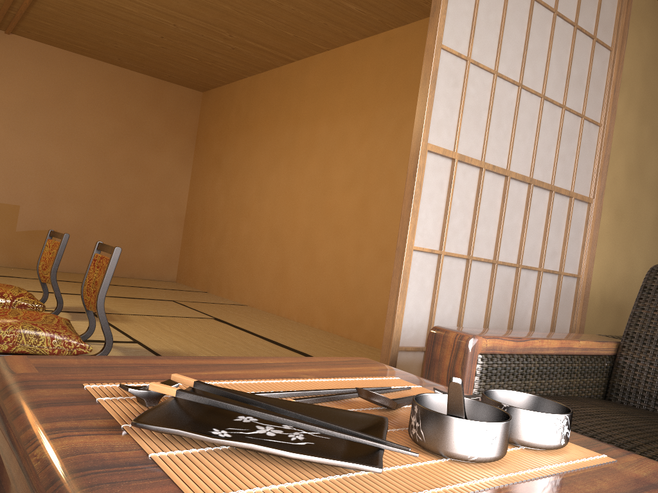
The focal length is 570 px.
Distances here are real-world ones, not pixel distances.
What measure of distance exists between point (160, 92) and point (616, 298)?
6.13 m

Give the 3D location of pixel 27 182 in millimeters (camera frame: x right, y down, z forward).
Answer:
(-3339, -834, 6306)

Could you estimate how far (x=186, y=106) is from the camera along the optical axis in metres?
7.31

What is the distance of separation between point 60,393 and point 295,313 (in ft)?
15.5

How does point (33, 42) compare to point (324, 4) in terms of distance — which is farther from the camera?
point (33, 42)

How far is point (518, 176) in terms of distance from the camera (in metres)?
1.90

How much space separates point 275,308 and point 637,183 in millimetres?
3588

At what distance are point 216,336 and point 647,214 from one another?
2614 mm

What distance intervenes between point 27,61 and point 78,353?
4964 millimetres

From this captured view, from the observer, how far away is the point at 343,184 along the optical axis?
4834mm

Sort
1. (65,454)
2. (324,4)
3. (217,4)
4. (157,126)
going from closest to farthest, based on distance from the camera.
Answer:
(65,454) < (324,4) < (217,4) < (157,126)

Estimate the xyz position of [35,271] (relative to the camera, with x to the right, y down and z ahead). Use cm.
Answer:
(-323, 15, 628)

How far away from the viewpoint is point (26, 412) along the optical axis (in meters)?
0.44

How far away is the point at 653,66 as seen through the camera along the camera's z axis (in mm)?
2492

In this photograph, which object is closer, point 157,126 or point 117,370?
point 117,370

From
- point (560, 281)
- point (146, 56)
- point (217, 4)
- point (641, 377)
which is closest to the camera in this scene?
point (641, 377)

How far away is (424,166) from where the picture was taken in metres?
1.64

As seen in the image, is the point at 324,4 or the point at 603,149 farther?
the point at 324,4

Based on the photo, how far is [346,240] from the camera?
4723mm

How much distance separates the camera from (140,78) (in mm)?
6935

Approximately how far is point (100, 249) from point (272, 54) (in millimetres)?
3316

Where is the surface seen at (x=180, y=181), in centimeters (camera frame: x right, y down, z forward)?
(-192, -98, 735)

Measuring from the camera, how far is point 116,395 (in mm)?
503
